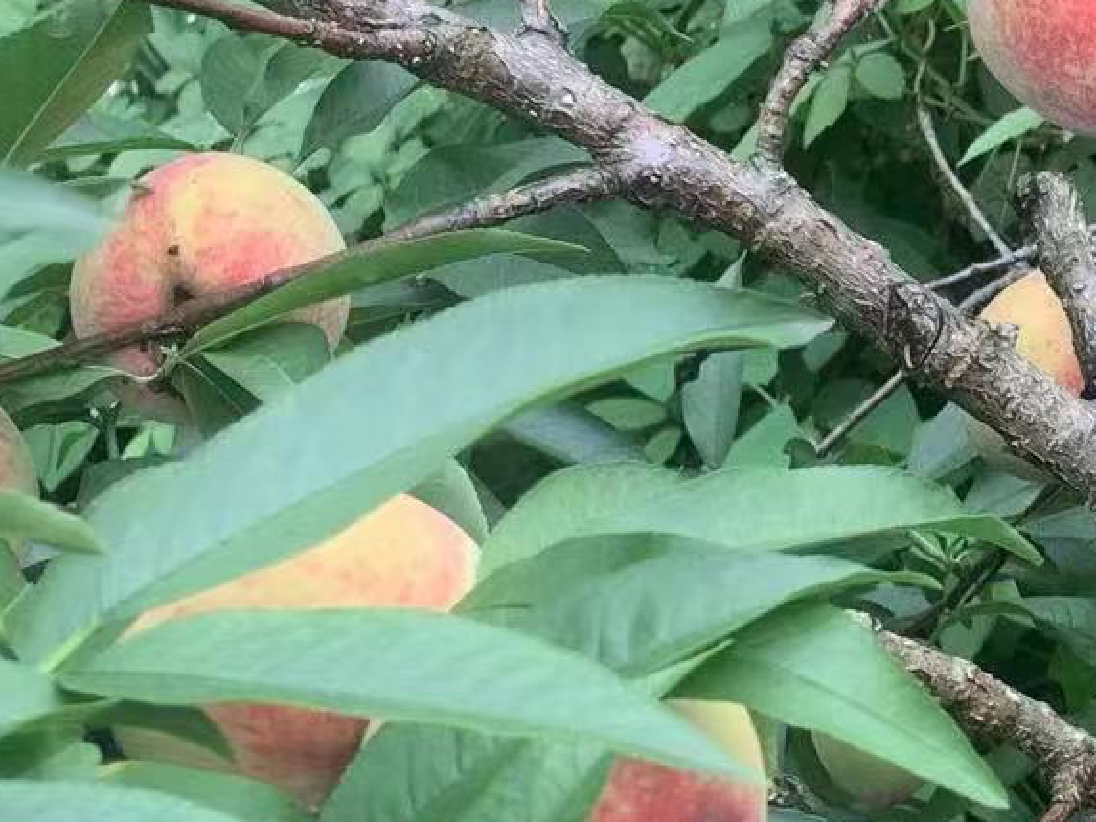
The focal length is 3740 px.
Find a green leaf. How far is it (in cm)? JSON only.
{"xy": [376, 430], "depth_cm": 57.3}
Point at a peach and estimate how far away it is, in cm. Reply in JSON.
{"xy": [317, 579], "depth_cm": 62.9}
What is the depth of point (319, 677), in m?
0.533
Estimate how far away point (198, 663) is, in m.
0.542
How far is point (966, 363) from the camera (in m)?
0.816
